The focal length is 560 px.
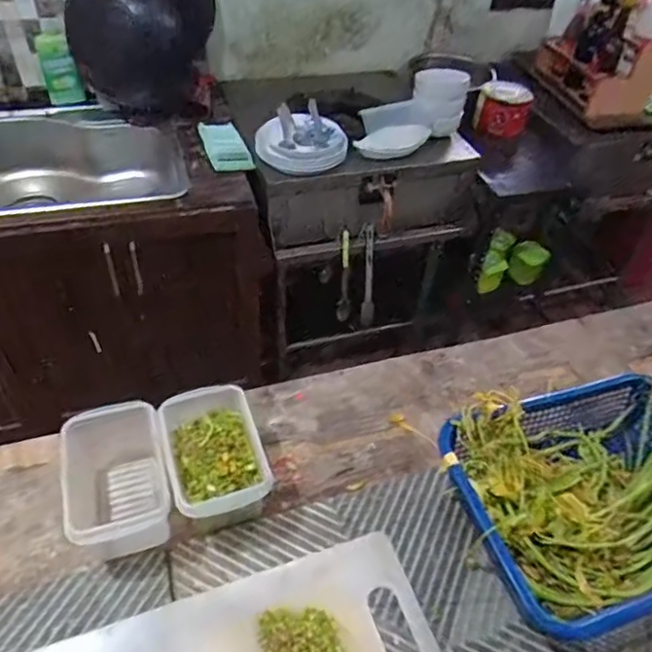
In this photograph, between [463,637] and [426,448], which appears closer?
[463,637]

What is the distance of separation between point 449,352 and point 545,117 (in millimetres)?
1069

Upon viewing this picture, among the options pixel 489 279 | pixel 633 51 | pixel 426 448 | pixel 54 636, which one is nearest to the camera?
pixel 54 636

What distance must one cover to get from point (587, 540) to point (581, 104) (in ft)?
4.07

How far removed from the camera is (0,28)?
1.43 metres

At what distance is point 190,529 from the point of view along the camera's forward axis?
653 millimetres

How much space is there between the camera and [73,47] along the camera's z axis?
1.45 meters

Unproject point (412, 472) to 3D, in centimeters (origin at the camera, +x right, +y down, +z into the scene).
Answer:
(11.2, 19.0, 72.8)

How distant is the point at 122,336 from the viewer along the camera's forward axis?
4.720ft

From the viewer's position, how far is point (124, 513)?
67.0 centimetres

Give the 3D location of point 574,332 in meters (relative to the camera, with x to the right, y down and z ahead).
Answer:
(0.418, 0.011, 0.943)

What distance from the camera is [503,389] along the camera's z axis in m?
0.84

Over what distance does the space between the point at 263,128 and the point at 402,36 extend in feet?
1.98

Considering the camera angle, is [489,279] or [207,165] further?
[489,279]

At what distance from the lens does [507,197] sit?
4.476 feet

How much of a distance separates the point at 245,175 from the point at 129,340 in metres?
0.51

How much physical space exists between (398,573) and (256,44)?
4.938 feet

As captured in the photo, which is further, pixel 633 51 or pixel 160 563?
pixel 633 51

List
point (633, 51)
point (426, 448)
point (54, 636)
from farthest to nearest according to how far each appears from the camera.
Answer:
point (633, 51)
point (426, 448)
point (54, 636)

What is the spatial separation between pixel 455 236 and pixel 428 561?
3.481ft

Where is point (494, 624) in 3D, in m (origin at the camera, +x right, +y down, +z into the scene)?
(0.183, 0.324, 0.609)

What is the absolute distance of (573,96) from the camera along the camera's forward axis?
150.7cm

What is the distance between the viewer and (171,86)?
1411 millimetres
